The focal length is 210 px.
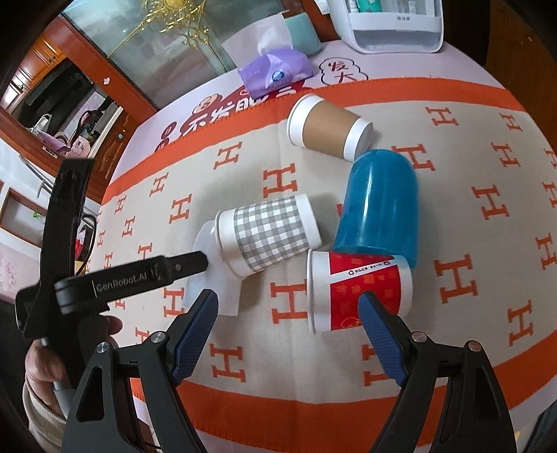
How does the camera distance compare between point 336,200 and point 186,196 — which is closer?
point 336,200

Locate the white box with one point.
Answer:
[389, 24]

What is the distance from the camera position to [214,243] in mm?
183

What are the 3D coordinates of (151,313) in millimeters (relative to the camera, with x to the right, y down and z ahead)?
(-221, 120, 279)

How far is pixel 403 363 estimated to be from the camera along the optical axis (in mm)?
63

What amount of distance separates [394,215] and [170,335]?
0.556 feet

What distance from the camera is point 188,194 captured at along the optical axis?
33.2 cm

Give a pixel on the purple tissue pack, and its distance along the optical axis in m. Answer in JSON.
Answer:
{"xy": [274, 73], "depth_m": 0.326}

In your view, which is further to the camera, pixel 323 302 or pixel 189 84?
pixel 189 84

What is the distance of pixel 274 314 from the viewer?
22.0 centimetres

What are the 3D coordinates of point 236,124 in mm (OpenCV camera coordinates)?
(-98, -218, 356)

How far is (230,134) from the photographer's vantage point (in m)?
0.350

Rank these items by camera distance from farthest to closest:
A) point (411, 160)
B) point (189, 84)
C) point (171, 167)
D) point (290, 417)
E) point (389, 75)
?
point (189, 84)
point (171, 167)
point (389, 75)
point (411, 160)
point (290, 417)

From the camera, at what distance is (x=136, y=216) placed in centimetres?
37.6

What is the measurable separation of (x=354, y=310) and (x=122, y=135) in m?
1.969

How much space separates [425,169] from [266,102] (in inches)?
12.24

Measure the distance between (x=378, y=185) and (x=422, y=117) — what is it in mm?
201

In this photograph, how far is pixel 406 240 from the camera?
15.1 cm

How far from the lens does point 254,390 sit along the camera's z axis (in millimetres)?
196

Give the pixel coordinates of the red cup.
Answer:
[358,289]
